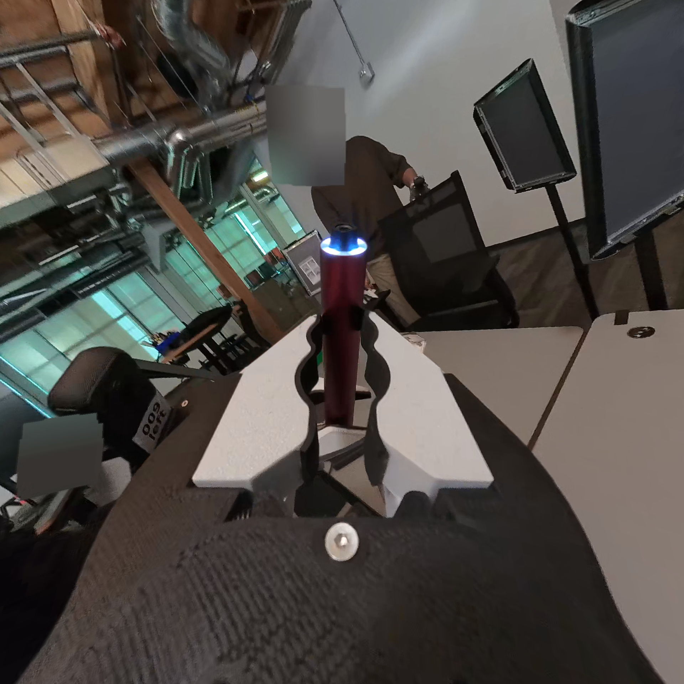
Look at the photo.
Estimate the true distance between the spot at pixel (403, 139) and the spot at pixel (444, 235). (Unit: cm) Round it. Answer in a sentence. As the crow flies, the spot at pixel (403, 139) to the spot at pixel (444, 235) is 251 centimetres.
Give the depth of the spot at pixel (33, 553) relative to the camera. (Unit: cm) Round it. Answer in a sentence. The spot at pixel (33, 553) has a depth from the camera of 25 centimetres.
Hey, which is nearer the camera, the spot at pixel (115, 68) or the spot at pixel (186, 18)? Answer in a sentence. For the spot at pixel (115, 68) versus the spot at pixel (186, 18), closer to the camera is the spot at pixel (186, 18).
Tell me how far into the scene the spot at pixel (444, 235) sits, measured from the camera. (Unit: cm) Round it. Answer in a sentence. The spot at pixel (444, 235) is at a depth of 105 centimetres.
